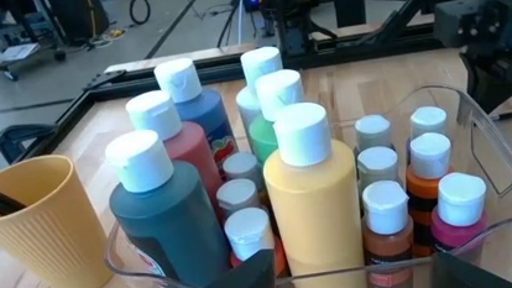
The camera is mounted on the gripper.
What's the sideways correction so the jaws line up with the cup (millimetres)? Roughly is fine.
Left 215 mm.
Give me the depth of the cup. Answer in millimetres. Roughly is fine.
Approx. 302 mm.
